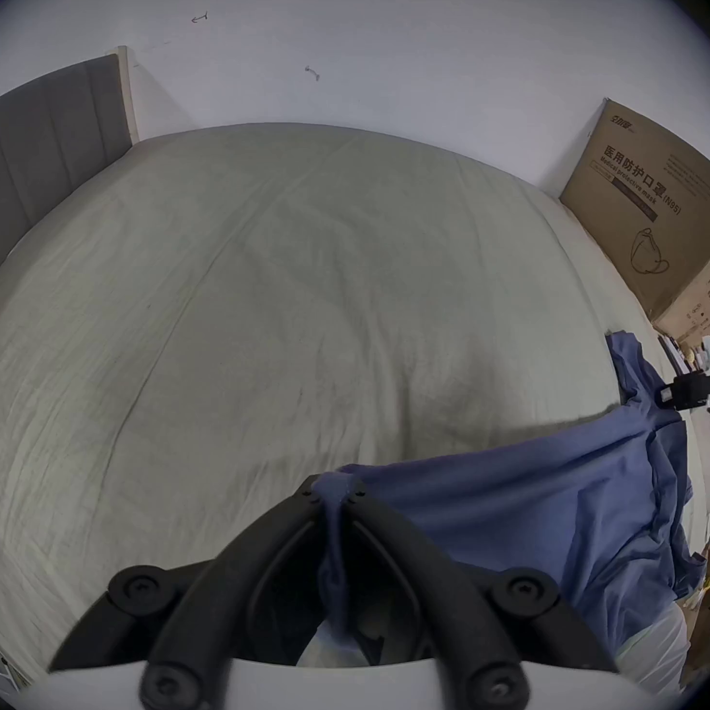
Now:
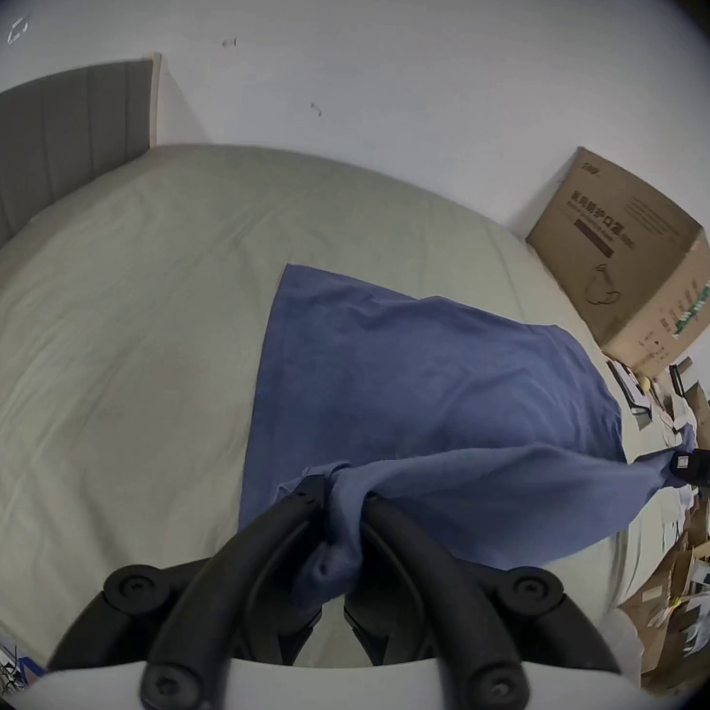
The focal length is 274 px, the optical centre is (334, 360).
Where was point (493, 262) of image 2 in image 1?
[542, 231]
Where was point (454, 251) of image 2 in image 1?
[501, 222]
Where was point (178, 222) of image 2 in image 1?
[164, 226]
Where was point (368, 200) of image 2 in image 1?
[392, 168]
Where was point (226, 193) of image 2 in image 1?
[220, 180]
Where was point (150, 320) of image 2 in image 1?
[137, 378]
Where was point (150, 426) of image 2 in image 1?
[164, 537]
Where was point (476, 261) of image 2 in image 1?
[526, 232]
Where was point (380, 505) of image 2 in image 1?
on the gripper
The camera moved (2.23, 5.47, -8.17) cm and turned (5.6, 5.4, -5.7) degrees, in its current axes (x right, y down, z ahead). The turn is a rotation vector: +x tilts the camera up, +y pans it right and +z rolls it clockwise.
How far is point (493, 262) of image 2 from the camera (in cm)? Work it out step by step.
Same point in image 1: (542, 231)
Lens distortion: too large to triangulate
Depth ≈ 54.9 cm
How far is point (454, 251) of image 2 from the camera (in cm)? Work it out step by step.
Same point in image 1: (501, 222)
Lens distortion: too large to triangulate
Depth ≈ 50.7 cm
